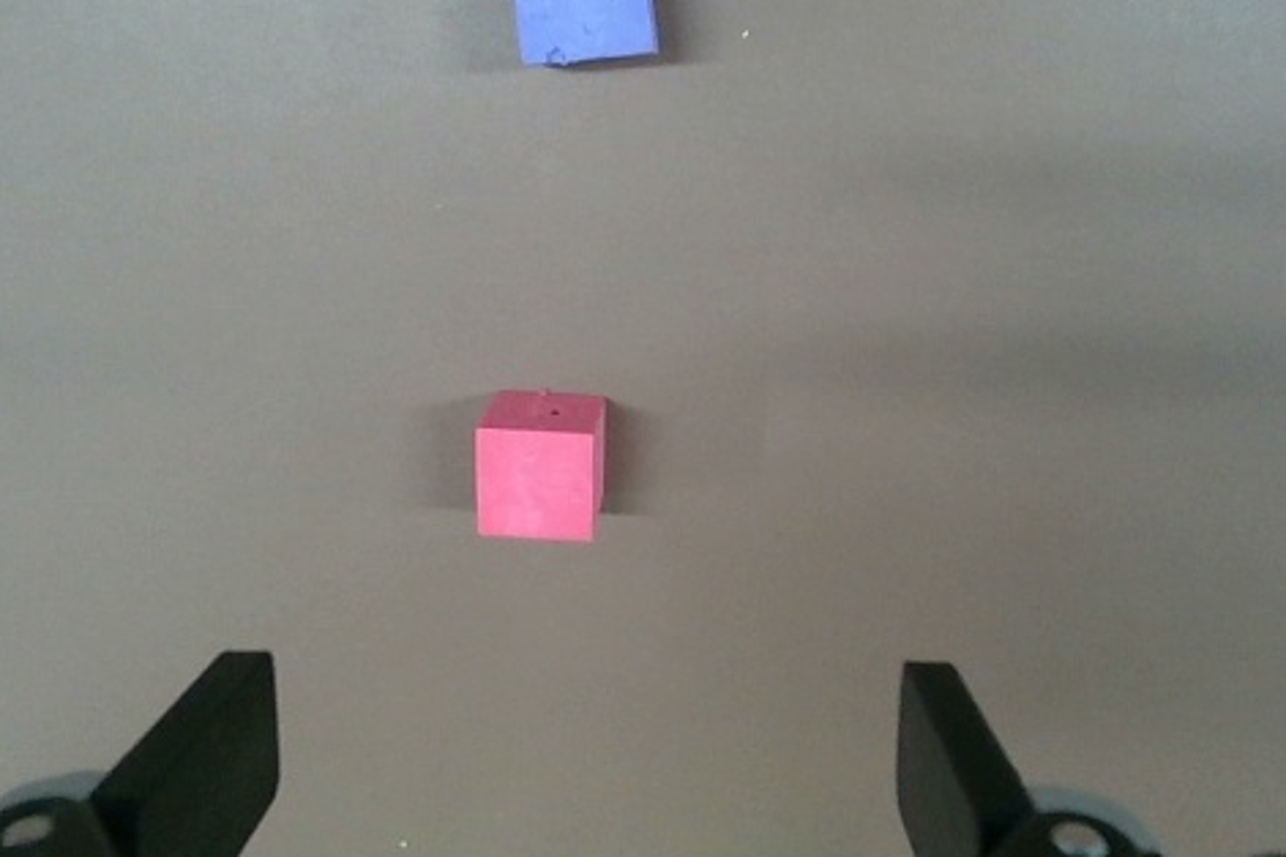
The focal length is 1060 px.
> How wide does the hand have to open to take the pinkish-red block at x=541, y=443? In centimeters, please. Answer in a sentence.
The width of the pinkish-red block at x=541, y=443 is 6.4 cm.
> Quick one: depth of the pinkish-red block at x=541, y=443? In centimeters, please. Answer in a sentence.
In this image, the depth of the pinkish-red block at x=541, y=443 is roughly 53.0 cm.
